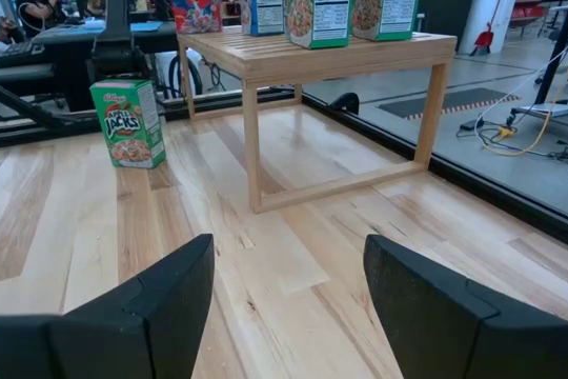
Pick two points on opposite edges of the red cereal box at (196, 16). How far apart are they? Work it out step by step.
True size: about 7.4 cm
Edge pixels: (175, 16), (220, 16)
Apparent size = 220 - 175 = 45 px
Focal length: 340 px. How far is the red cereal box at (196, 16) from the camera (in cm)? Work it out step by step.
Depth = focal length * true size / apparent size = 340 * 7.4 / 45 = 55.9 cm
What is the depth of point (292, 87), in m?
0.810
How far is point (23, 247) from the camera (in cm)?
35.9
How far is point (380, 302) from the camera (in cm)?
9.3
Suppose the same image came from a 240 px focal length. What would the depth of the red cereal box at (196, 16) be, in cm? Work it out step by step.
Depth = focal length * true size / apparent size = 240 * 7.4 / 45 = 39.5 cm
